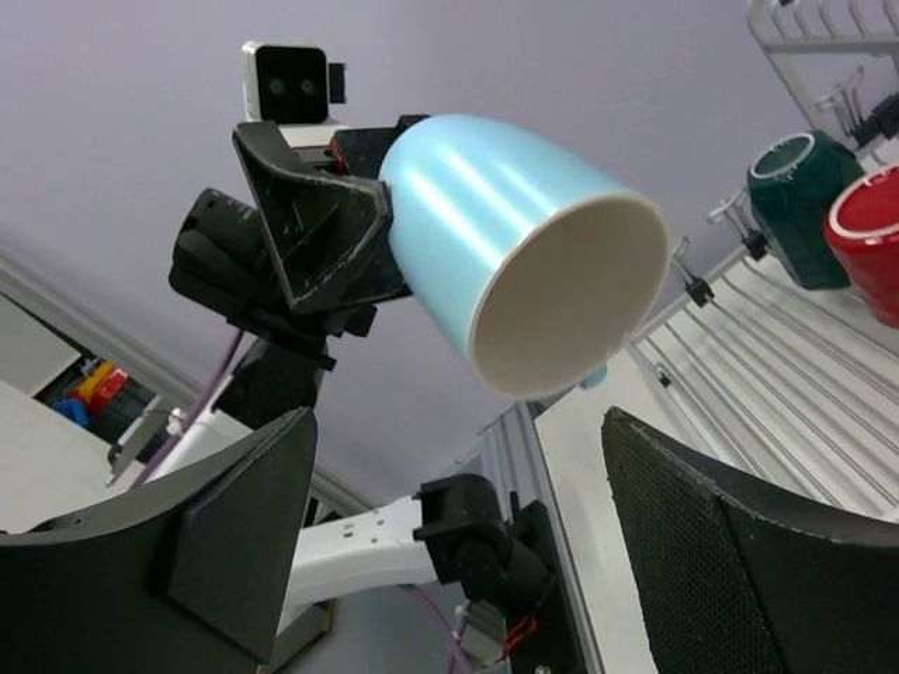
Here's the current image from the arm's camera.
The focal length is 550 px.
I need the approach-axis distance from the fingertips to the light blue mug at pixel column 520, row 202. 0.047 meters.
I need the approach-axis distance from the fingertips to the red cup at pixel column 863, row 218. 0.210 meters.
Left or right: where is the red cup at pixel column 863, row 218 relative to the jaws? For the red cup at pixel column 863, row 218, it's right.
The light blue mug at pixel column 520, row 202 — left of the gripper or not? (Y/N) N
